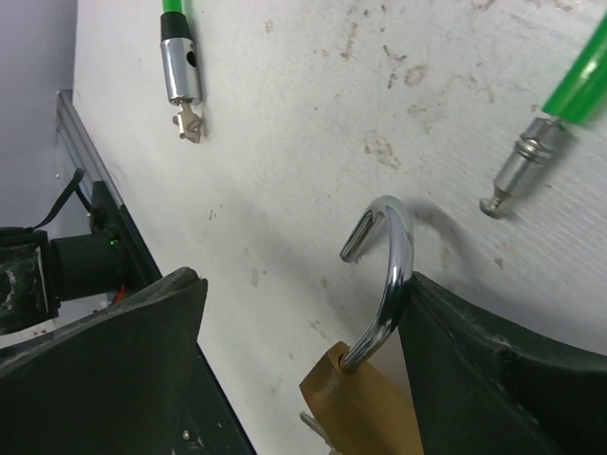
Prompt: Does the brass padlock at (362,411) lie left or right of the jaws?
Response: Right

